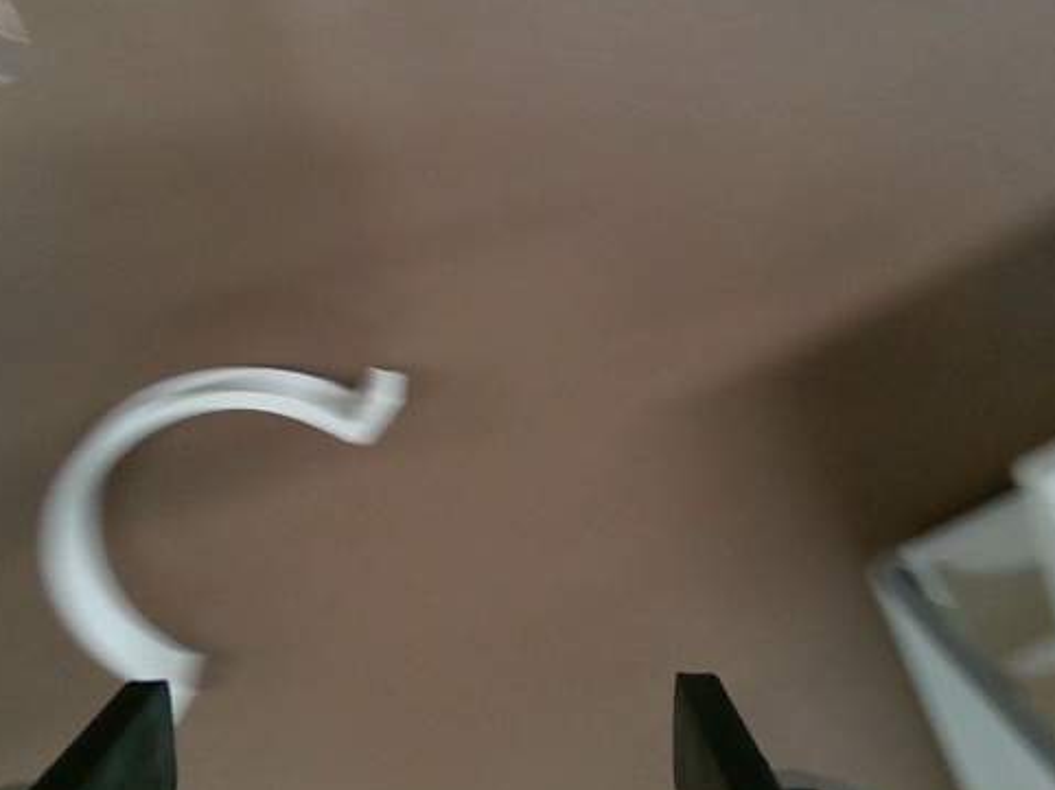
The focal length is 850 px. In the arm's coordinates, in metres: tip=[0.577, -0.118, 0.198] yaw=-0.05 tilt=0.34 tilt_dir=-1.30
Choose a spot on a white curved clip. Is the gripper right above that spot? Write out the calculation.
White curved clip: pixel (93, 605)
Spot straight below the gripper: (399, 327)
Offset right in the picture ≈ -0.142 m
Offset up in the picture ≈ -0.116 m
Picture right, in the arm's axes = (cos(yaw), sin(yaw)) = (cos(-0.05), sin(-0.05)) = (0.999, -0.050)
Picture up, in the arm's axes = (-sin(yaw), cos(yaw)) = (0.050, 0.999)
Move = offset right × picture right + offset up × picture up = -0.142 × (0.999, -0.050) + (-0.116) × (0.050, 0.999) = (-0.148, -0.109) m
Target = tip + move = (0.577, -0.118) + (-0.148, -0.109) = (0.429, -0.227) m
Distance to move = √((-0.148)² + (-0.109)²) = 0.184 m
Lined up (within 0.02 m)? 0.184 ≥ 0.02, so no
